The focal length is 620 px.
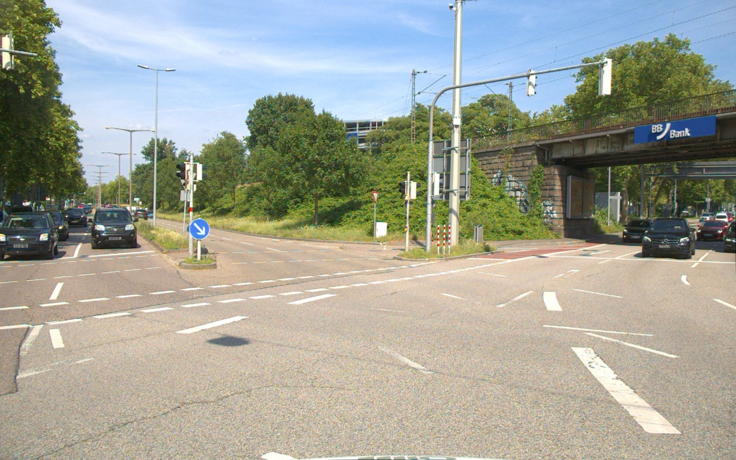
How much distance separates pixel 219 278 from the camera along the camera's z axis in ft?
50.0

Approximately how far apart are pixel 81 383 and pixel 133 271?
38.0 ft

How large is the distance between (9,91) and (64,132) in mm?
13834

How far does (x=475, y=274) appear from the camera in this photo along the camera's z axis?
17110 mm

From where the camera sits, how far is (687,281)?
51.8ft

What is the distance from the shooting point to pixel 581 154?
132 feet

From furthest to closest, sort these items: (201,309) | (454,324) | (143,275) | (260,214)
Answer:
(260,214) > (143,275) > (201,309) > (454,324)

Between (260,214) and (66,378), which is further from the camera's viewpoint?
(260,214)

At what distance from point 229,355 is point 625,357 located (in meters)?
4.49

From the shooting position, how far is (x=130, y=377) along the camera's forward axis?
6052 millimetres

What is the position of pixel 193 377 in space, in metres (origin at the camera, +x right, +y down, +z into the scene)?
(-1.78, 1.43, 6.12)

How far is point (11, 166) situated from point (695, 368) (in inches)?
2526

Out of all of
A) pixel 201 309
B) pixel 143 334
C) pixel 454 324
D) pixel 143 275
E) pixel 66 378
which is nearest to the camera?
pixel 66 378

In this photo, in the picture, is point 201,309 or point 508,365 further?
point 201,309

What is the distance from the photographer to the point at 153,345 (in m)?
7.56

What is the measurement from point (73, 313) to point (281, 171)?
33.9 meters

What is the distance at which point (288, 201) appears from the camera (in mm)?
62335

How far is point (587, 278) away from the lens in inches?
639

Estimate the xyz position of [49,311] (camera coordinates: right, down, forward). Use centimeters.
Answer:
(-550, 138, 1047)

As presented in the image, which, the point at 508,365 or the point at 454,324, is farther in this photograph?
the point at 454,324

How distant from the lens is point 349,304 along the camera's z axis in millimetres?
11015

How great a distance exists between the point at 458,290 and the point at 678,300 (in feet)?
13.9

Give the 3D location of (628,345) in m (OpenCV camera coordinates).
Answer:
(3.16, 1.41, 7.69)
